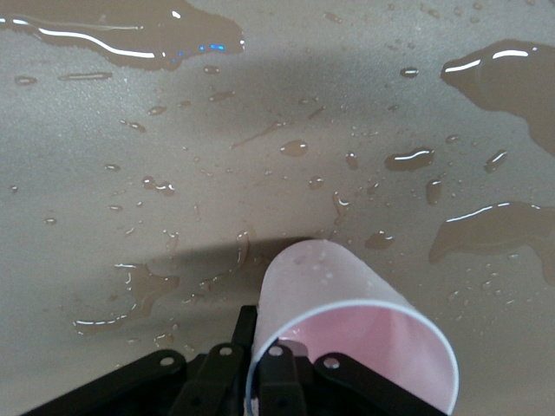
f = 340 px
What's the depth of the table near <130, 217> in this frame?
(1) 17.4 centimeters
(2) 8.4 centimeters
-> (1)
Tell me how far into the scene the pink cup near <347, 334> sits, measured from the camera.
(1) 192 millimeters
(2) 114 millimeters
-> (1)
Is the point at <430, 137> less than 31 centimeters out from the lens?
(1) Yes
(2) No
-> (1)
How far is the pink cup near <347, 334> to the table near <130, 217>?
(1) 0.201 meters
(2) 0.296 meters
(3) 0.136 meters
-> (3)
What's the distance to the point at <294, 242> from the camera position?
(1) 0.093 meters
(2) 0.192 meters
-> (2)
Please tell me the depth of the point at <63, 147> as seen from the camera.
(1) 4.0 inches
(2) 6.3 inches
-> (2)
